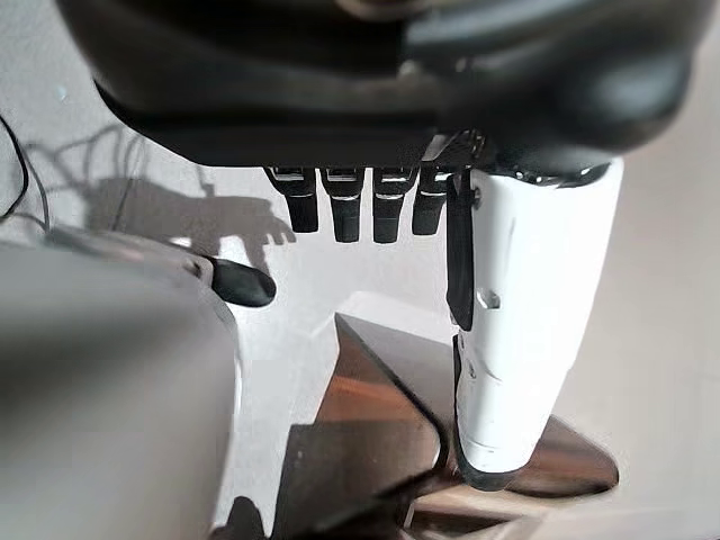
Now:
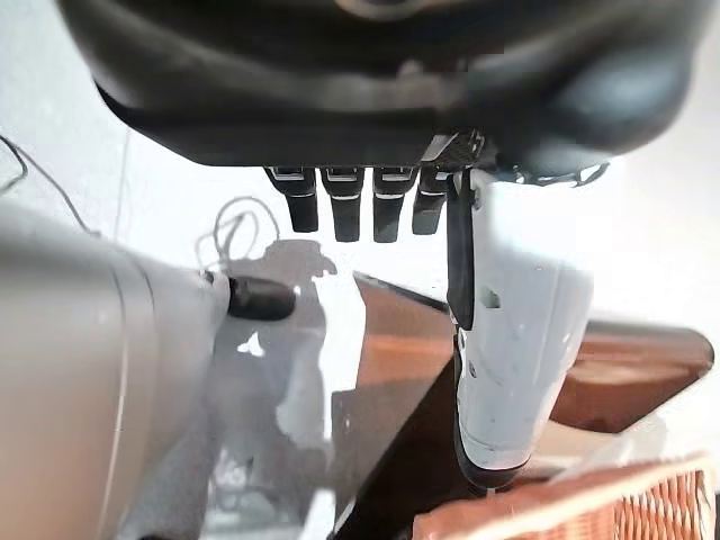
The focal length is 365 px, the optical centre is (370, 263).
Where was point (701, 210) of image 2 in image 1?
[639, 302]
